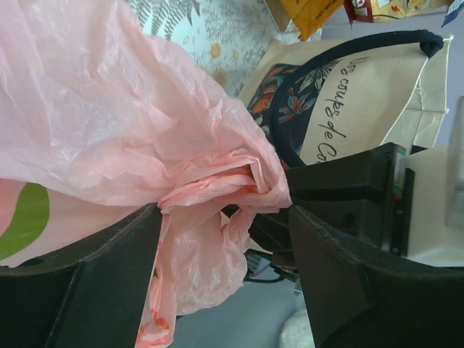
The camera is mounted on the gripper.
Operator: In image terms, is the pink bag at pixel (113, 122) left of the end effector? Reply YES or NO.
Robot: YES
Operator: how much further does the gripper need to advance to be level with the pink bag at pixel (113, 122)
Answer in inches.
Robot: 1.7
